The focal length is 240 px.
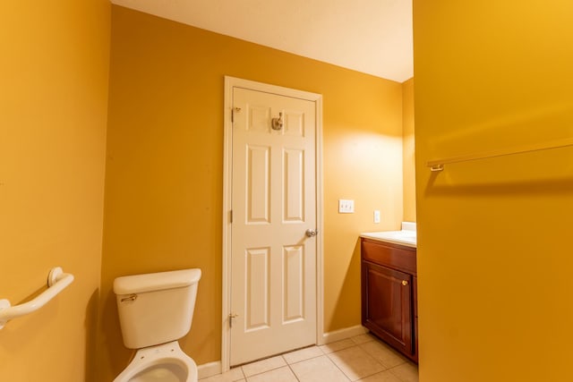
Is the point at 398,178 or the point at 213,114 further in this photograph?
the point at 398,178

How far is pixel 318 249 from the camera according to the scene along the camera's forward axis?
1980mm

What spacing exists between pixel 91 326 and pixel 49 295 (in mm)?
854

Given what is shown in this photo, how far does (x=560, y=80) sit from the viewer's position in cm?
70

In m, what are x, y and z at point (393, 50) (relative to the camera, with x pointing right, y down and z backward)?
(0.86, -1.13, -1.92)

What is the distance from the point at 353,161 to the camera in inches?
85.5

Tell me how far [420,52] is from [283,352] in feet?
6.93

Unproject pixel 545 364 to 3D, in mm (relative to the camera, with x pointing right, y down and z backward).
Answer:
(781, 523, -722)

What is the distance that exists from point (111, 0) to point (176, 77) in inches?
21.3

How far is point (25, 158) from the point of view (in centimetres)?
76

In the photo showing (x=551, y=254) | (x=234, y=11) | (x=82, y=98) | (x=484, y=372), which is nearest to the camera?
(x=551, y=254)

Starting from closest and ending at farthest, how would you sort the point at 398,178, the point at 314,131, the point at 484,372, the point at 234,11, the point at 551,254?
the point at 551,254 → the point at 484,372 → the point at 234,11 → the point at 314,131 → the point at 398,178

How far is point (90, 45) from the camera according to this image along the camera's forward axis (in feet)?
3.99

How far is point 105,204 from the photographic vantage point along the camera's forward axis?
145cm

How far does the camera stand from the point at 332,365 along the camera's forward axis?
5.65 ft

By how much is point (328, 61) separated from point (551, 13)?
5.07 ft

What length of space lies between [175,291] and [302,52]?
1957 mm

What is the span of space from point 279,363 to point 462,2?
7.44 feet

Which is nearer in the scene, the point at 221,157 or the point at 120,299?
the point at 120,299

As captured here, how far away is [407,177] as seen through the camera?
2.36 meters

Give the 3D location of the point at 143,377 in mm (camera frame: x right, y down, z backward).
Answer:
(-718, 936, -1204)

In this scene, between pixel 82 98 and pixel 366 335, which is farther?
pixel 366 335

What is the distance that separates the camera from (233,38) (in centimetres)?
178
